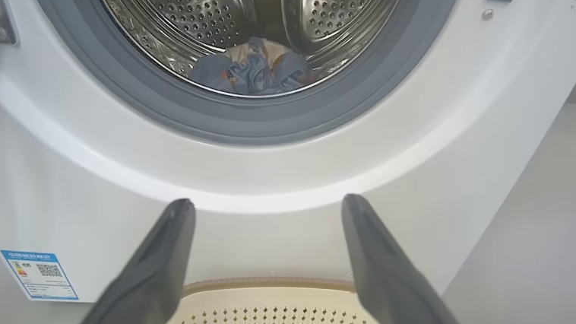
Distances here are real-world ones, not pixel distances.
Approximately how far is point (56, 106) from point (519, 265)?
72.9 cm

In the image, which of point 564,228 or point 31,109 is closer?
point 31,109

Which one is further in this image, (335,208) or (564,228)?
(564,228)

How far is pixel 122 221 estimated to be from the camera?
404 millimetres

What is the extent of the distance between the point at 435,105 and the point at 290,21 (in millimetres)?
365

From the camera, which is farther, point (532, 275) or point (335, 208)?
point (532, 275)

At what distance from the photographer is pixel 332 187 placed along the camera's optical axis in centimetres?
40.1

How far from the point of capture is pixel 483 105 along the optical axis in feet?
1.10

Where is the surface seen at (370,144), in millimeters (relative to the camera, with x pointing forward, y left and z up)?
(375, -83, 17)

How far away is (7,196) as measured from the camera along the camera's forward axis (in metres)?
0.37

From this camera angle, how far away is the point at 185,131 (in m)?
0.36

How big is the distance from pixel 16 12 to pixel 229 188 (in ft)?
0.80

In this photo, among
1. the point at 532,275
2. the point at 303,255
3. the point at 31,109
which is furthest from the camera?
the point at 532,275

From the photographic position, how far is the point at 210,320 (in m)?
0.44

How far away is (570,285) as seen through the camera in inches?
24.77

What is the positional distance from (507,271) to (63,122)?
68.9cm

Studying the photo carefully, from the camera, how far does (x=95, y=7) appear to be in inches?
12.93

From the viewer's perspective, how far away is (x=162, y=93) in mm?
338

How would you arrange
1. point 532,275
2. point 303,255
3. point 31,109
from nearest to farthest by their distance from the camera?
point 31,109
point 303,255
point 532,275

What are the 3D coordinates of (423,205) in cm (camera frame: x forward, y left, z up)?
(41.1, -14.7, -4.8)

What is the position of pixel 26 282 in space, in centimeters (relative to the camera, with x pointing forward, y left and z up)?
(47.1, 33.5, -15.6)

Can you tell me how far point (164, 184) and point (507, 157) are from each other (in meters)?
0.35

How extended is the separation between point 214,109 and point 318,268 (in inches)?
9.59
